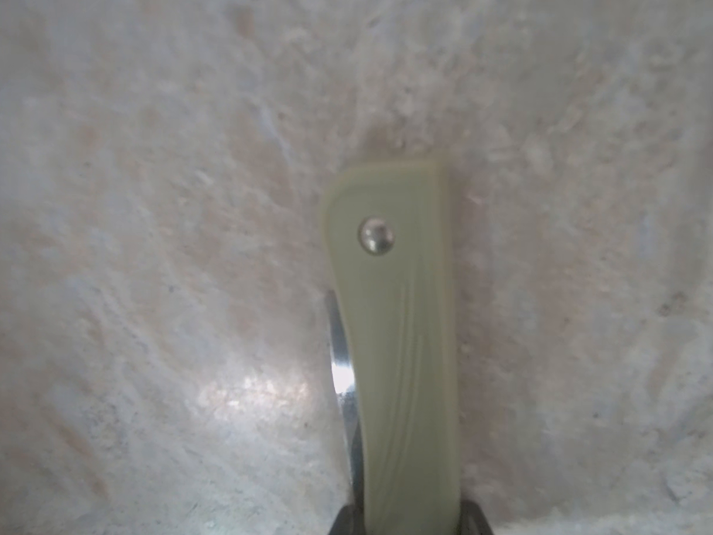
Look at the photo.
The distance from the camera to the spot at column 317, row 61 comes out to 67 mm.
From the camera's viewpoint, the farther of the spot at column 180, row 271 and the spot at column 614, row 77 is the spot at column 180, row 271.
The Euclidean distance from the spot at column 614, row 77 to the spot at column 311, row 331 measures 68 mm.
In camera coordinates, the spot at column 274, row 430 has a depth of 91 mm.
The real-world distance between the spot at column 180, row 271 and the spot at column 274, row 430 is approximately 38 mm.
